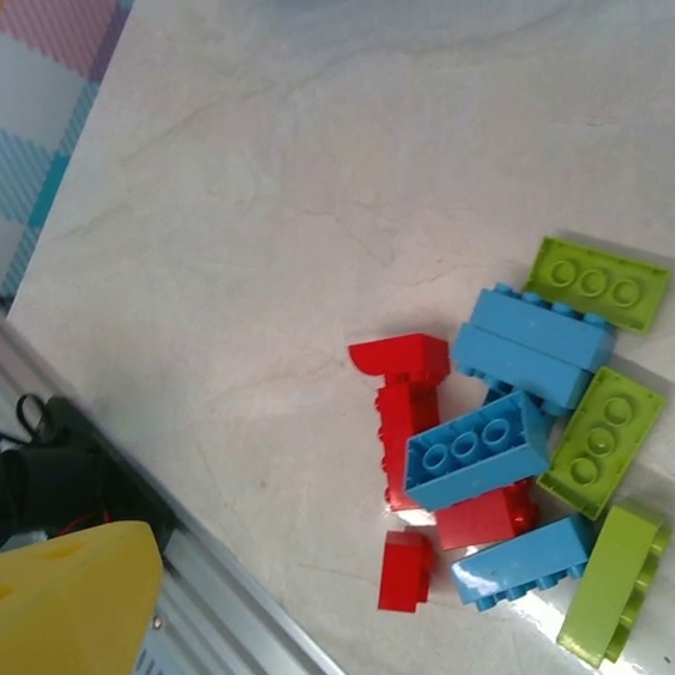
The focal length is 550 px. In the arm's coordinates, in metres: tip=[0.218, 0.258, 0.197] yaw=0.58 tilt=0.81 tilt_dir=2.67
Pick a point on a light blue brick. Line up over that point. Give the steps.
Light blue brick: pixel (490, 449)
Spot straight below the gripper: (615, 493)
Gap right in the picture ≈ -0.046 m
Gap up in the picture ≈ 0.019 m
Picture right, in the arm's axes = (cos(yaw), sin(yaw)) = (cos(0.58), sin(0.58)) = (0.836, 0.548)
Picture up, in the arm's axes = (-sin(yaw), cos(yaw)) = (-0.548, 0.836)
Move = gap right × picture right + gap up × picture up = -0.046 × (0.836, 0.548) + 0.019 × (-0.548, 0.836) = (-0.049, -0.009) m
Target = tip + move = (0.218, 0.258) + (-0.049, -0.009) = (0.169, 0.249) m
Length of the move = √((-0.049)² + (-0.009)²) = 0.050 m
Lined up before the move (within 0.02 m)? 0.050 ≥ 0.02, so no
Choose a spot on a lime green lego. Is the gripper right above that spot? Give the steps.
Lime green lego: pixel (599, 281)
Spot straight below the gripper: (615, 493)
Gap right in the picture ≈ 0.001 m
Gap up in the picture ≈ 0.098 m
Picture right, in the arm's axes = (cos(yaw), sin(yaw)) = (cos(0.58), sin(0.58)) = (0.836, 0.548)
Picture up, in the arm's axes = (-sin(yaw), cos(yaw)) = (-0.548, 0.836)
Move = gap right × picture right + gap up × picture up = 0.001 × (0.836, 0.548) + 0.098 × (-0.548, 0.836) = (-0.053, 0.082) m
Target = tip + move = (0.218, 0.258) + (-0.053, 0.082) = (0.165, 0.340) m
Length of the move = √((-0.053)² + 0.082²) = 0.098 m
Lined up (within 0.02 m)? 0.098 ≥ 0.02, so no
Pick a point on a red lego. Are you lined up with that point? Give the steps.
Red lego: pixel (408, 561)
Spot straight below the gripper: (615, 493)
Gap right in the picture ≈ -0.098 m
Gap up in the picture ≈ -0.034 m
Picture right, in the arm's axes = (cos(yaw), sin(yaw)) = (cos(0.58), sin(0.58)) = (0.836, 0.548)
Picture up, in the arm's axes = (-sin(yaw), cos(yaw)) = (-0.548, 0.836)
Move = gap right × picture right + gap up × picture up = -0.098 × (0.836, 0.548) + (-0.034) × (-0.548, 0.836) = (-0.063, -0.082) m
Target = tip + move = (0.218, 0.258) + (-0.063, -0.082) = (0.155, 0.176) m
Length of the move = √((-0.063)² + (-0.082)²) = 0.103 m
Lined up (within 0.02 m)? 0.103 ≥ 0.02, so no
